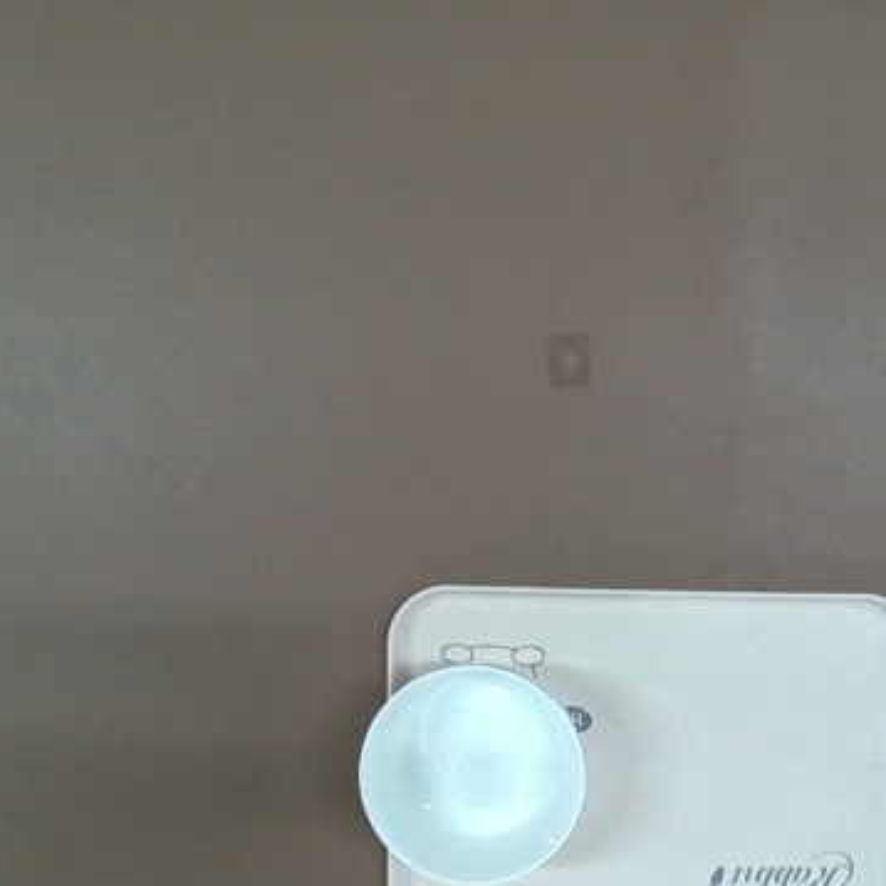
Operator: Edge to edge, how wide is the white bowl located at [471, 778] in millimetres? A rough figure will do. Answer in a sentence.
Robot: The true width of the white bowl located at [471, 778] is 119 millimeters.
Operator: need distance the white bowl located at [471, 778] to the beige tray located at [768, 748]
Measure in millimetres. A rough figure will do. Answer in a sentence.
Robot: A straight line from the white bowl located at [471, 778] to the beige tray located at [768, 748] would be 174 millimeters long.
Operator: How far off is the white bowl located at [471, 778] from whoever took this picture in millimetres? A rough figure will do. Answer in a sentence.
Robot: The z-distance from the camera to the white bowl located at [471, 778] is 549 millimeters.
